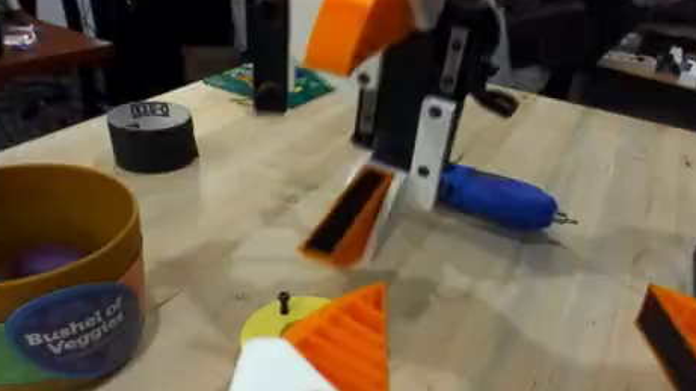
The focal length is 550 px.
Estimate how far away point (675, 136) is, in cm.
84.6
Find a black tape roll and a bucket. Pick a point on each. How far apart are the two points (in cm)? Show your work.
Black tape roll: pixel (151, 124), depth ≈ 58.9 cm
Bucket: pixel (26, 307), depth ≈ 28.6 cm
Offset in the image plane ≈ 18.8 cm
Depth offset = 58.9 - 28.6 = 30.3 cm
Distance = sqrt(offset in the image plane^2 + depth offset^2) = sqrt(18.8^2 + 30.3^2) = 35.7 cm
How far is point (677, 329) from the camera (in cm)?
17.7
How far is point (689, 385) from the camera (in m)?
0.173
